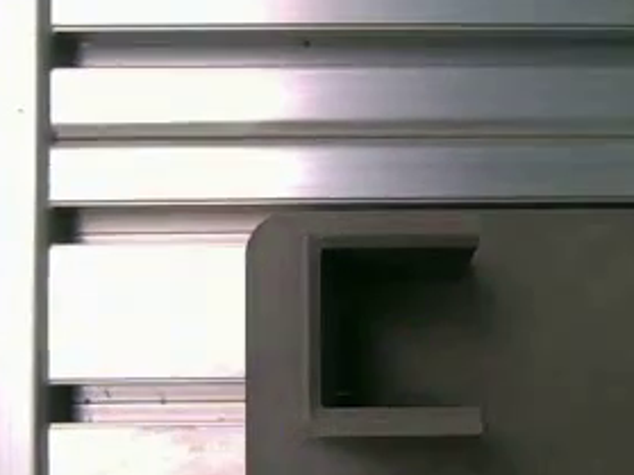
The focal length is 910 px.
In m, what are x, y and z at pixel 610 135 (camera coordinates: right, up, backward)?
(0.067, 0.024, -0.206)

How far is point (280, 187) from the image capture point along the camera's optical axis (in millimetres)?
209

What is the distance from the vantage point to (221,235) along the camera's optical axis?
0.690ft

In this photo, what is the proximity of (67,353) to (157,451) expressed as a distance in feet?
0.098

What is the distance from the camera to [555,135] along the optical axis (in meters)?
0.207

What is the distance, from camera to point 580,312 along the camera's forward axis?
0.192 meters

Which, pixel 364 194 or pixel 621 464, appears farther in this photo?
pixel 364 194

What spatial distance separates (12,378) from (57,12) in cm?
8.3

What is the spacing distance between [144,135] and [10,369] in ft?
0.199

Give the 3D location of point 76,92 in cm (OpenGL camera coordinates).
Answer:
(-5.4, 3.2, -21.7)

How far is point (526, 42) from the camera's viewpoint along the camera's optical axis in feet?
0.693

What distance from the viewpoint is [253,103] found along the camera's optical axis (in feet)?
0.700

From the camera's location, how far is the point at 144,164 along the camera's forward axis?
0.213m

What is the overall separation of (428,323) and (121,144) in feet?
0.265

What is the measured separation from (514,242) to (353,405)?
50mm

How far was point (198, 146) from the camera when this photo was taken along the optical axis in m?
0.213

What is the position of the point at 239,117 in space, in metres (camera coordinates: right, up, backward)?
(-0.017, 0.027, -0.213)

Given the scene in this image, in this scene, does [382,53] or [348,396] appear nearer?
[348,396]

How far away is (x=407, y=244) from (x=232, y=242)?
0.199 ft

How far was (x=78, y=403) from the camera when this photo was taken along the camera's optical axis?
0.207 m

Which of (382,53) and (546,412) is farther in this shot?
(382,53)
